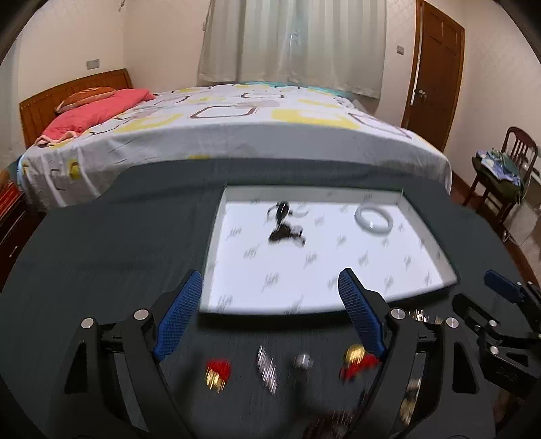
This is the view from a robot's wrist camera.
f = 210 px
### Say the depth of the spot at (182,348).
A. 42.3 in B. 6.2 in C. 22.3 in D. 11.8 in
B.

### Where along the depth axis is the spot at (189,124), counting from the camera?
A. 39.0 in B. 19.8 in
B.

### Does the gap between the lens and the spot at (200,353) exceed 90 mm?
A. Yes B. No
A.

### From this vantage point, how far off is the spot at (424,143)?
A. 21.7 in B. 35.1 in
A.

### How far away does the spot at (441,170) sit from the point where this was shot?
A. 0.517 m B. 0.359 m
A.

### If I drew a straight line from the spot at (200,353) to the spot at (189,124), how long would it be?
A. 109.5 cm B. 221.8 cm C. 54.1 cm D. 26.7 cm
C.

